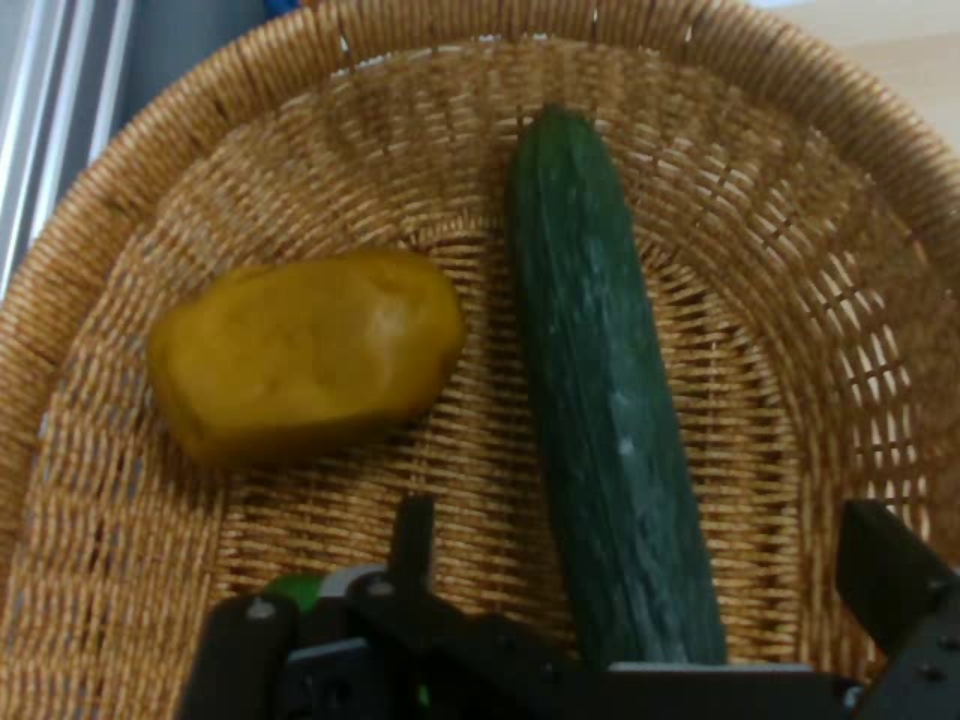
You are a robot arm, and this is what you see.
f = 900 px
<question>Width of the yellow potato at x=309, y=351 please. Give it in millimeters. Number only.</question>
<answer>54</answer>
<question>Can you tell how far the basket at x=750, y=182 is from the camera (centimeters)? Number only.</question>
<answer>25.6</answer>
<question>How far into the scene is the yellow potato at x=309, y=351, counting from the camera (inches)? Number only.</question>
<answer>9.7</answer>
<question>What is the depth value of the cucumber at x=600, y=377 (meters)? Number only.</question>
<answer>0.233</answer>
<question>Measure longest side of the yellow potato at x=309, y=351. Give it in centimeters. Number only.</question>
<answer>8.9</answer>
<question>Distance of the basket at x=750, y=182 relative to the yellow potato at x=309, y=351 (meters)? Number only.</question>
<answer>0.132</answer>
